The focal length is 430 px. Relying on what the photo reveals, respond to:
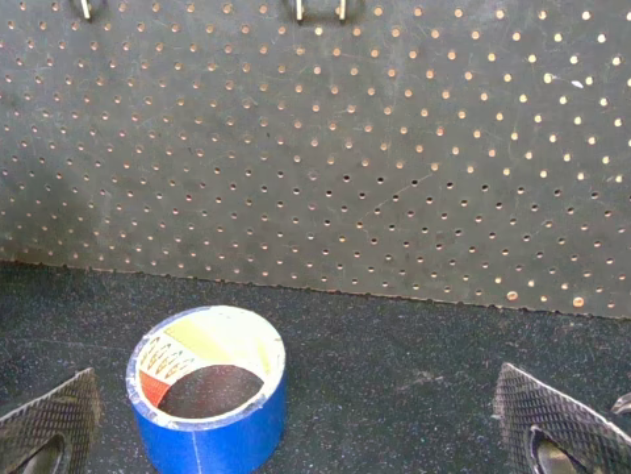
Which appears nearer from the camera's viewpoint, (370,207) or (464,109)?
(464,109)

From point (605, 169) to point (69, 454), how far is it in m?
0.354

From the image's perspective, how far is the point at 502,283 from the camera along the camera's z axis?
14.02 inches

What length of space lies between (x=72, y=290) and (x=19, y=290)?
48mm

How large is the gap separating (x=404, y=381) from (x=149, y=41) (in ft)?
0.985

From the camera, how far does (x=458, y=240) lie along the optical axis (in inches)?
13.57

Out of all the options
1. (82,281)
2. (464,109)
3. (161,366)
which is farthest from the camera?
(82,281)

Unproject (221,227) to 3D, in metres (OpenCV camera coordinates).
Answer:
(-0.080, -0.008, 0.362)

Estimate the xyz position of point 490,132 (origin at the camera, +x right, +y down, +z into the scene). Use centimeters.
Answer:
(12.3, -7.4, 30.9)

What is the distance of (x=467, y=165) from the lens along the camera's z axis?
0.320m

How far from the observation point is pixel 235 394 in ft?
0.913

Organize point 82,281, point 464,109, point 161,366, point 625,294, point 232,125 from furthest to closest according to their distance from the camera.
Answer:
point 82,281, point 625,294, point 232,125, point 464,109, point 161,366

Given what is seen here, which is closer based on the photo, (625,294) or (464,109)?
(464,109)

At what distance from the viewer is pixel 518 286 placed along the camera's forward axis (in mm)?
355

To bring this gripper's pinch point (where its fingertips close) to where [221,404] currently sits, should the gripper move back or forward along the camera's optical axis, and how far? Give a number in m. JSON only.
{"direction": "forward", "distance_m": 0.172}

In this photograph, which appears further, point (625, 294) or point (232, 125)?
point (625, 294)

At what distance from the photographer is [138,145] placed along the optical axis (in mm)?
340

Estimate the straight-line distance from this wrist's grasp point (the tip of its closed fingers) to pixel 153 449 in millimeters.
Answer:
170

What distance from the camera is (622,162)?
309 mm

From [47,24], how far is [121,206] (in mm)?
145

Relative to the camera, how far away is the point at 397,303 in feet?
1.205

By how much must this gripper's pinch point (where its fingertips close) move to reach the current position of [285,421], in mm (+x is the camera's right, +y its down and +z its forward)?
(-14, 82, 163)

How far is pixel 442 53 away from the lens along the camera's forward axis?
29.2cm

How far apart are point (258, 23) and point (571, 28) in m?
0.203

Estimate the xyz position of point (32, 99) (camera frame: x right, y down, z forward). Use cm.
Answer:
(-22.7, -11.0, 33.4)

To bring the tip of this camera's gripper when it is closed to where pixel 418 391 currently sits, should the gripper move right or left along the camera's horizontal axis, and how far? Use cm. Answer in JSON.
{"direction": "right", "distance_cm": 7.2}

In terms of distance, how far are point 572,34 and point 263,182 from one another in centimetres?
23.1
